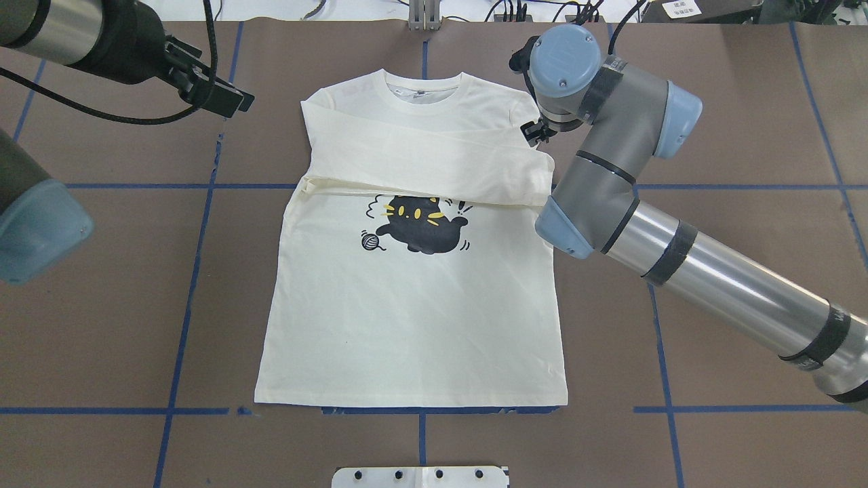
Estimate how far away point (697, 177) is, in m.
0.907
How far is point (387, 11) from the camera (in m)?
1.194
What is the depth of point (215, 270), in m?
0.832
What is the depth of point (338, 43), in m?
1.022
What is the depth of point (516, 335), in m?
0.795
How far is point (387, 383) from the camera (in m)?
0.767
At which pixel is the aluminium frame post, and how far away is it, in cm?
(424, 15), 99.1 cm
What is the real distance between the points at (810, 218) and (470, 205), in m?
0.636
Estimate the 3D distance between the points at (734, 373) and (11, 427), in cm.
115.7
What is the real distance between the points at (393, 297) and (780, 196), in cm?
75.1
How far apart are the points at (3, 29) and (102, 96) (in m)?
0.771
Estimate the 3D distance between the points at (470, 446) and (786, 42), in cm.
107.3
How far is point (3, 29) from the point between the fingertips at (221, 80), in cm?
23.2
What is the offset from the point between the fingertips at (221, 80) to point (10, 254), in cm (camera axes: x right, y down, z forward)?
-5.5, 19.6, -20.8
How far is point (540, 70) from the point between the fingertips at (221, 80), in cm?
36.3
